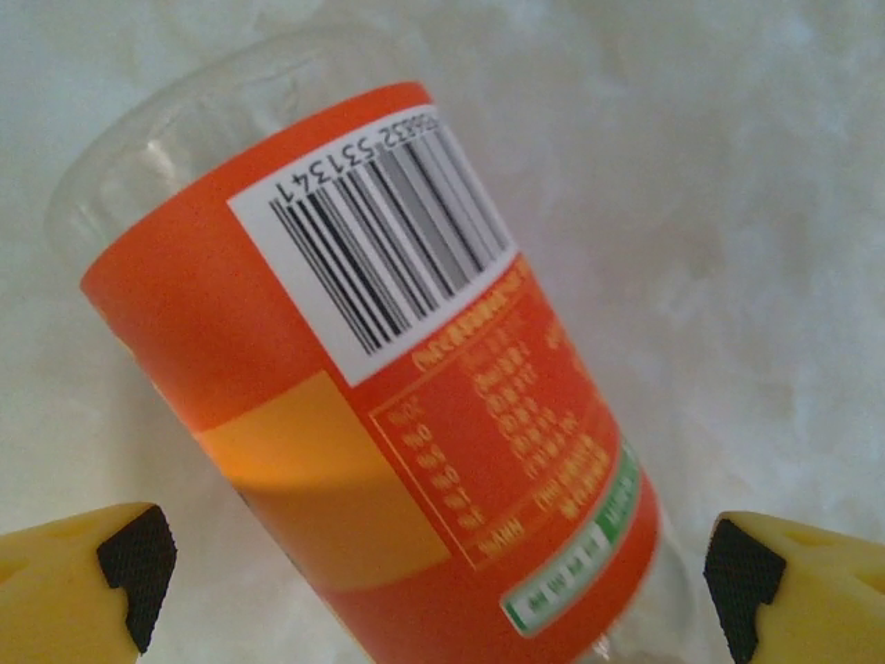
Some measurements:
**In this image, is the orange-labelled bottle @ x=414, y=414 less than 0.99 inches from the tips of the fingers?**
No.

